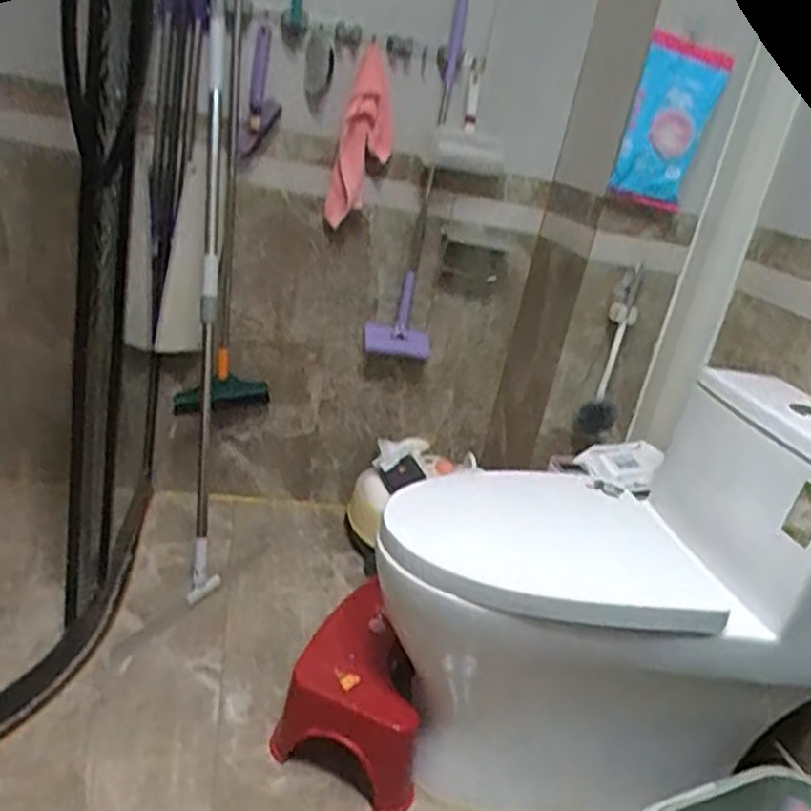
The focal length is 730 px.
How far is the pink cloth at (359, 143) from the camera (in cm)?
142.4
